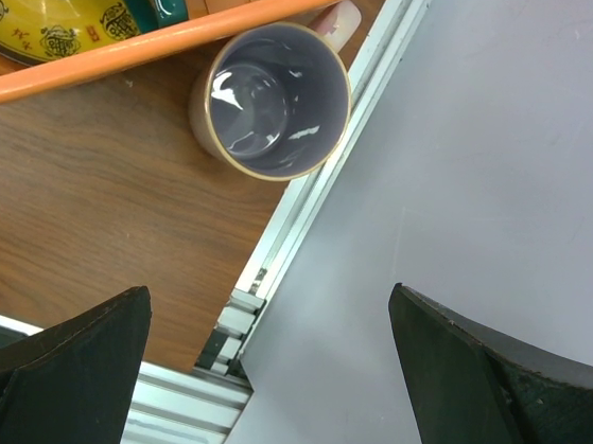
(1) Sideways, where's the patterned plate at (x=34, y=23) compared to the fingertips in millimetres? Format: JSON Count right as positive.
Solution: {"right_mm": -146}
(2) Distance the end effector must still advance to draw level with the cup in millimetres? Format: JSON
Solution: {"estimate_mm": 219}
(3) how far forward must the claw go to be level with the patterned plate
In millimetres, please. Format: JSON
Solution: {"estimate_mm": 186}
